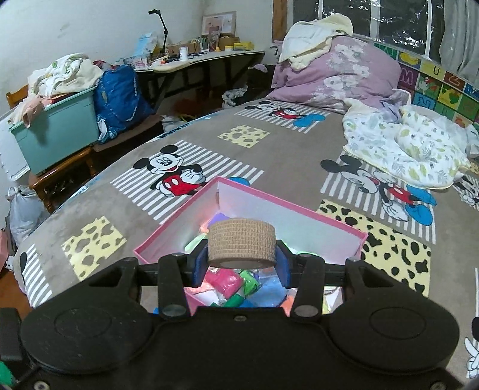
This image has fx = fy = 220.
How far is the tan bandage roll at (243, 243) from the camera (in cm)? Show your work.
Actual size ~ 3.8 cm
Edge pixels: (208, 243), (276, 243)
Size in the image = 276 - 208 = 68 px
Depth = focal length * actual size / size in the image = 220 * 3.8 / 68 = 12.3 cm
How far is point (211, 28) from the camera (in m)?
1.612
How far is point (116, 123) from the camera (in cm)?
103.0
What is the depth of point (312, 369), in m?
0.036
